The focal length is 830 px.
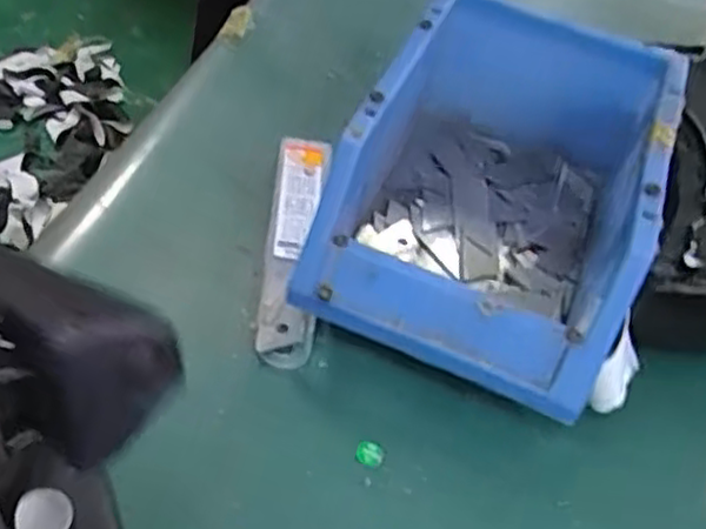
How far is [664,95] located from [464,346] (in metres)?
0.145

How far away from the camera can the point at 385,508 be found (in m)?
0.297

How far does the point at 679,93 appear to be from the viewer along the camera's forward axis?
0.357m

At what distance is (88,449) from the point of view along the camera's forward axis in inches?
6.54

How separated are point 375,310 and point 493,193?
123 mm

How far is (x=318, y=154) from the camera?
394 millimetres

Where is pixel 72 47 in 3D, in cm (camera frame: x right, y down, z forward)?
(-51.8, -40.1, 148.8)

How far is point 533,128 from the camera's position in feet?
1.393

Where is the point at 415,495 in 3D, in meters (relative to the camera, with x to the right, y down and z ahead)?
(0.022, 0.084, 0.303)

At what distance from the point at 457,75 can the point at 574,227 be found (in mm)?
95

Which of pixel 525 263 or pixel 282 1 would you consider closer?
pixel 525 263

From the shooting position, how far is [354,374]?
332mm

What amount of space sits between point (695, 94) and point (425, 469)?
0.750 feet

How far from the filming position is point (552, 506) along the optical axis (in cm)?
30.9

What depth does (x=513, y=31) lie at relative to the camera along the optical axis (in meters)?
0.391

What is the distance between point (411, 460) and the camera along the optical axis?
312 millimetres

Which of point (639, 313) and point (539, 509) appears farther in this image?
point (639, 313)

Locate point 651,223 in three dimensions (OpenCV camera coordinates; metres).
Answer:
(0.107, -0.015, 0.306)

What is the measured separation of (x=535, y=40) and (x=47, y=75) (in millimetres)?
1239

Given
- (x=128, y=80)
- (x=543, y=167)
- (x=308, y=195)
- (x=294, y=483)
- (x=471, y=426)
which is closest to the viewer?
(x=294, y=483)

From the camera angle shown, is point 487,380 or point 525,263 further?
point 525,263

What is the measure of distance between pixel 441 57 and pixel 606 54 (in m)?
0.075

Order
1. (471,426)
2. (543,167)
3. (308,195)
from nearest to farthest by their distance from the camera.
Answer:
(471,426)
(308,195)
(543,167)
